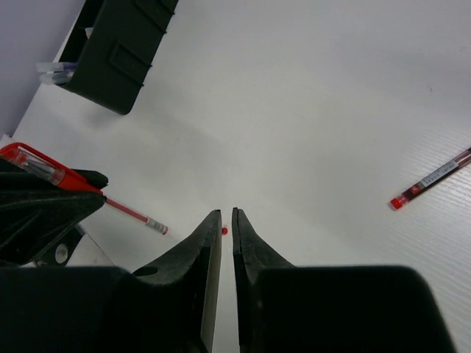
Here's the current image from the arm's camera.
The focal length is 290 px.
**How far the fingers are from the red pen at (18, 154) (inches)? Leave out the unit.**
5.0

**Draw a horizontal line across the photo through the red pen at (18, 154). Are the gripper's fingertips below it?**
yes

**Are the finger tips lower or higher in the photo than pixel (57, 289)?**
higher

